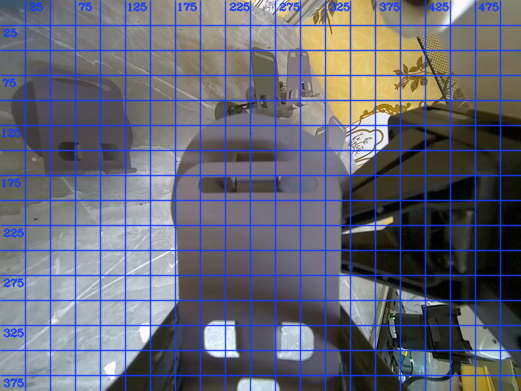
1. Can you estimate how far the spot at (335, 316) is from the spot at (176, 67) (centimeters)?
32.4 cm
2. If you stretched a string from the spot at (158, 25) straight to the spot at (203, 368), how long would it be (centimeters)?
36.5 cm
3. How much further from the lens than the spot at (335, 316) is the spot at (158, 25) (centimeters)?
21.1 cm
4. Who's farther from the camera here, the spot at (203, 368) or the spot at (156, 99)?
the spot at (156, 99)
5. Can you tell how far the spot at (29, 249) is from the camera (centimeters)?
14.7 cm
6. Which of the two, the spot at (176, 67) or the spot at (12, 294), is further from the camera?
the spot at (176, 67)
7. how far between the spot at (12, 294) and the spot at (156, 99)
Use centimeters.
20.5 cm
